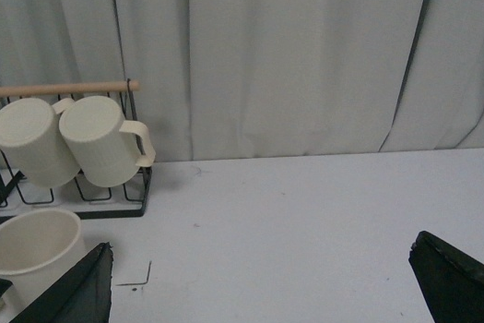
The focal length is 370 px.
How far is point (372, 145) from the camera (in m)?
0.65
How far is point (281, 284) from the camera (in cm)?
41.3
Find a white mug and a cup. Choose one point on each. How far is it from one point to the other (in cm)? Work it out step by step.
White mug: at (35, 245), depth: about 40.4 cm
Cup: at (97, 132), depth: about 42.1 cm
Gap across the image: about 14.2 cm
Depth gap = 42.1 - 40.4 = 1.7 cm
Total distance = sqrt(gap across the image^2 + depth gap^2) = sqrt(14.2^2 + 1.7^2) = 14.3 cm
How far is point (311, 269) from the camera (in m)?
0.43
